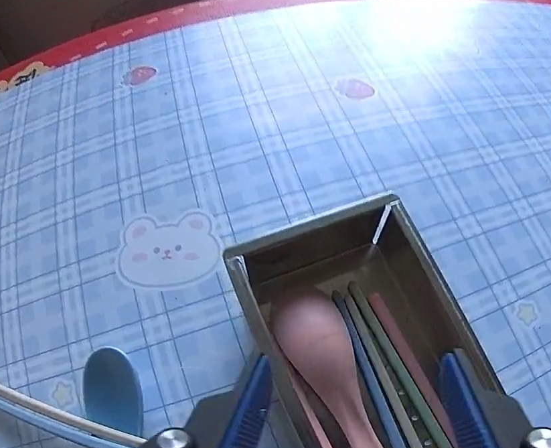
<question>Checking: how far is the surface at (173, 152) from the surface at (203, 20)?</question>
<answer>~16.9 cm</answer>
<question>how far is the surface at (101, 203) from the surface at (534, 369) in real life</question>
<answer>I get 30.0 cm.</answer>
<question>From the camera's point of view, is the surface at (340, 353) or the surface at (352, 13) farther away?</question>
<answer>The more distant is the surface at (352, 13).</answer>
